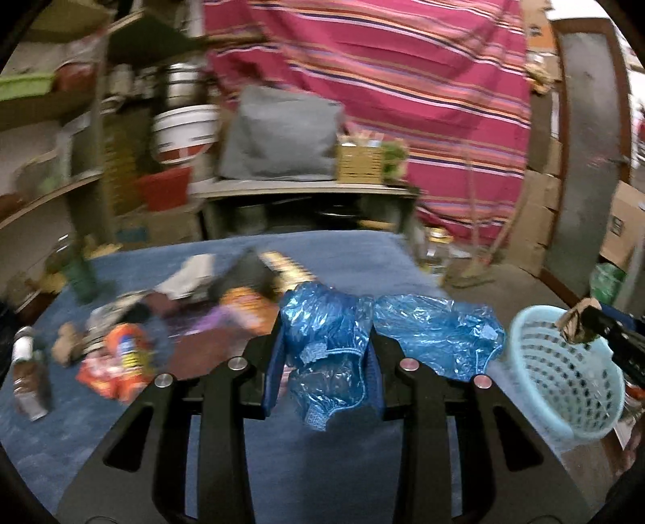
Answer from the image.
### Now determine: the surface at <339, 458> or the surface at <302, 133>, which is farther from the camera?
the surface at <302, 133>

### What's the range from the camera to the surface at <293, 250>? Roughly is fine. Spell it out.
forty-four centimetres

### Find which of the surface at <310, 235> and the surface at <513, 120> lies farther from the camera.
the surface at <513, 120>

### Which is farther out, the surface at <239, 335> or the surface at <375, 255>?
the surface at <375, 255>

### Say how far the surface at <293, 250> is from the surface at <339, 458>. Roughly is fine. Spell it out.
thirty-five centimetres

